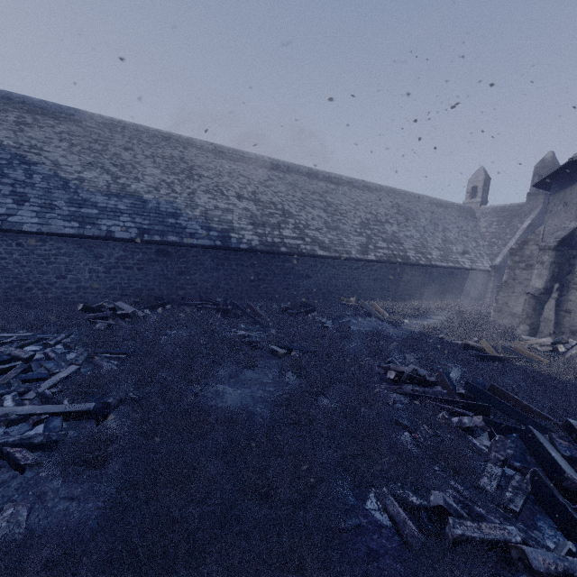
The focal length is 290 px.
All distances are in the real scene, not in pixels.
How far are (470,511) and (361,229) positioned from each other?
1649 centimetres

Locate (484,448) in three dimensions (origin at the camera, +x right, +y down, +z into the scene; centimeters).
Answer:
(313, 255, 460)

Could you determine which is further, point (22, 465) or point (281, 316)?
point (281, 316)

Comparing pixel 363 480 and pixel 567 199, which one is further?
pixel 567 199

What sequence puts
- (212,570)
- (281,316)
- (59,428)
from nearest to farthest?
1. (212,570)
2. (59,428)
3. (281,316)

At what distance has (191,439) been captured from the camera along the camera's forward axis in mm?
3928

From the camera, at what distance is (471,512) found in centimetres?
343

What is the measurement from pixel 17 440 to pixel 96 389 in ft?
3.87

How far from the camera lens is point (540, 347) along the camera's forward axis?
31.9 ft

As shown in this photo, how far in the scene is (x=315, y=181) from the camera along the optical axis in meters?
20.7

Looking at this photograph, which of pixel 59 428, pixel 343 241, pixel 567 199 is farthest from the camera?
pixel 343 241

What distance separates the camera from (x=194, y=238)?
1234cm

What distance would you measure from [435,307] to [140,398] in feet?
58.5

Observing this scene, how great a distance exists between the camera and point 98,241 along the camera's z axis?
10828mm

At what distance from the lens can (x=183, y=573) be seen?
233 centimetres

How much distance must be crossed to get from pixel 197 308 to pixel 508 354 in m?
10.7

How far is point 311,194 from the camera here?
19.2 m

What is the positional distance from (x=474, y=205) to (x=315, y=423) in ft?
109

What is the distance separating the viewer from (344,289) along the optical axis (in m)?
16.4

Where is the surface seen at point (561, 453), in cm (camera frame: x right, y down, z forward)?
(407, 246, 431)

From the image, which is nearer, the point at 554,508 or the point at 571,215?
the point at 554,508

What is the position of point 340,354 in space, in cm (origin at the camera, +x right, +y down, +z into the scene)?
(143, 183, 796)

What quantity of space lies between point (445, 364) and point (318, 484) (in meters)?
5.96
